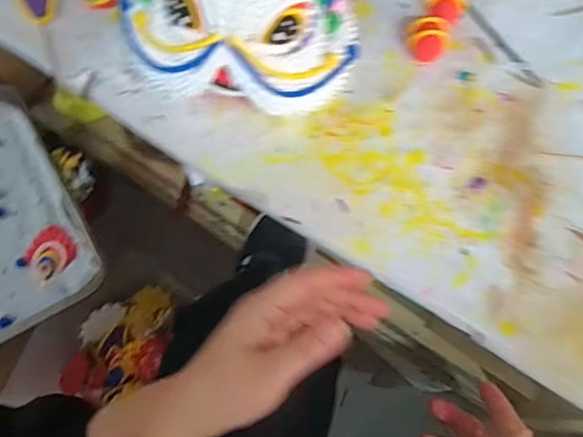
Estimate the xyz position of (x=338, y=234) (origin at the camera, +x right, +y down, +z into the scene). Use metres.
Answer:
(0.044, 0.015, 0.504)

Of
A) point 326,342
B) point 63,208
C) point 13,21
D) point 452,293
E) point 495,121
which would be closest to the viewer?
point 326,342

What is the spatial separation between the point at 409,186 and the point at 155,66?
27.3 cm

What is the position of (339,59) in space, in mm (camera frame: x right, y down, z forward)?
(48, -161, 533)

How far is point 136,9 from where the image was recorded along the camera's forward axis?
1.690 ft

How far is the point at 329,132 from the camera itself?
549 millimetres

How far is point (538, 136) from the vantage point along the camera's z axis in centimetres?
55.3

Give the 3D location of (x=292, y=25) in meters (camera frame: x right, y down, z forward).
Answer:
(0.001, -0.180, 0.487)

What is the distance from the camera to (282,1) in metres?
0.468

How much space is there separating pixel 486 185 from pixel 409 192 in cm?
7.8

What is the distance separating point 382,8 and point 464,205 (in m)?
0.253

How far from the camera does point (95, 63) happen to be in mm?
553

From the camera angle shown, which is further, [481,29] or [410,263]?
[481,29]

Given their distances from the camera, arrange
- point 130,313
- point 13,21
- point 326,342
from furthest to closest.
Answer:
point 130,313 > point 13,21 > point 326,342

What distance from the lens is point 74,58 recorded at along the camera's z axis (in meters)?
0.559

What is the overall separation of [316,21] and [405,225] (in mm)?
213

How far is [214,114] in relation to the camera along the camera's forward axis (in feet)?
1.829

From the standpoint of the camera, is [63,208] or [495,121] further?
[63,208]

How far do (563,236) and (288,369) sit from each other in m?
0.335

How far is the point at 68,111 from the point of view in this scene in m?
0.928

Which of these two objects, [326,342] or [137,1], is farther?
[137,1]

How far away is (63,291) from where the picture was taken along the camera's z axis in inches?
28.26

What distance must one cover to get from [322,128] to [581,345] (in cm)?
31.1
